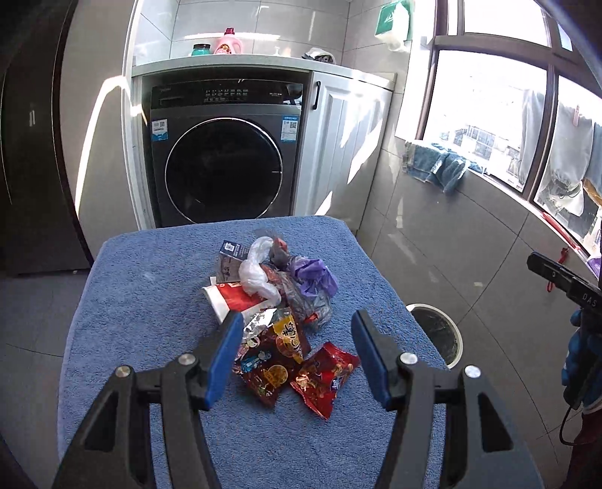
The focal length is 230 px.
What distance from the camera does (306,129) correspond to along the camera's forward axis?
2.828ft

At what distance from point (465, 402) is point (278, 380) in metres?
0.231

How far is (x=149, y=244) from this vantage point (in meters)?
0.420

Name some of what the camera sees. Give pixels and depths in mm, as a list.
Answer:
- blue towel [151, 301]: 315 mm
- bin [448, 327]: 611 mm

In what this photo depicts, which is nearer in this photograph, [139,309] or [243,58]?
[139,309]

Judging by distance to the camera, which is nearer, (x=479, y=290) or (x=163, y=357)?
(x=163, y=357)

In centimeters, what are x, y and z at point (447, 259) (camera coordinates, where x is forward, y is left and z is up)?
(71.9, -55.0, -2.3)

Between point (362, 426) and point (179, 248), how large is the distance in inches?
17.26

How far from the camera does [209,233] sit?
0.475 meters

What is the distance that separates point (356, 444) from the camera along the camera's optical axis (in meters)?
0.190

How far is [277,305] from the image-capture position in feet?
0.940

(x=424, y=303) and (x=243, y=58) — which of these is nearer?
(x=243, y=58)

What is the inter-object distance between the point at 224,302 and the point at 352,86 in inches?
38.62

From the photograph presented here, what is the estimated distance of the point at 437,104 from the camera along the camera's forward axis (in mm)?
758

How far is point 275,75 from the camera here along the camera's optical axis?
2.255ft

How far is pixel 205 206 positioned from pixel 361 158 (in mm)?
751

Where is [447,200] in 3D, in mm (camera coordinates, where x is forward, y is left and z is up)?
(692, -538, 192)

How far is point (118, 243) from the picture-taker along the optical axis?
0.405 metres
